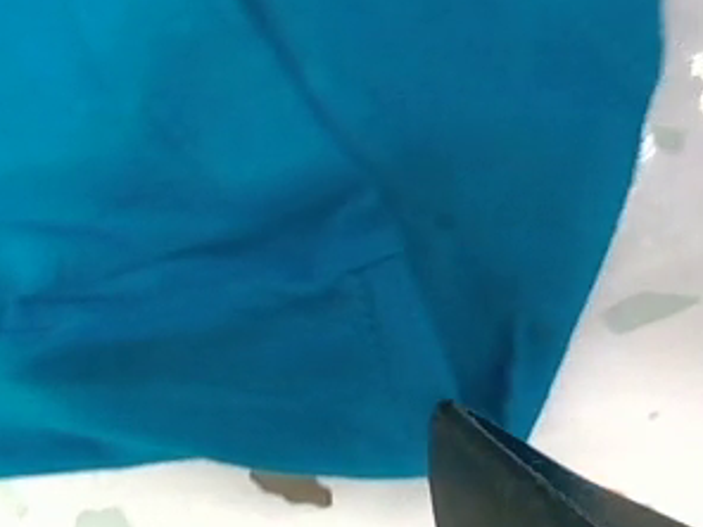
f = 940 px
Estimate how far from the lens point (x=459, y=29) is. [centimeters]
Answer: Around 15.5 cm.
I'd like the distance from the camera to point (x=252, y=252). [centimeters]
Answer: Around 16.6 cm.
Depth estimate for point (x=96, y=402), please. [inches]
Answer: Around 6.9 in.
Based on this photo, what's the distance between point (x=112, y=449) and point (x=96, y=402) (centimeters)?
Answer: Around 1.1 cm.
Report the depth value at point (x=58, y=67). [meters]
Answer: Around 0.155 m.
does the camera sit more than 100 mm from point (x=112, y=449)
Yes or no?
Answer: Yes.
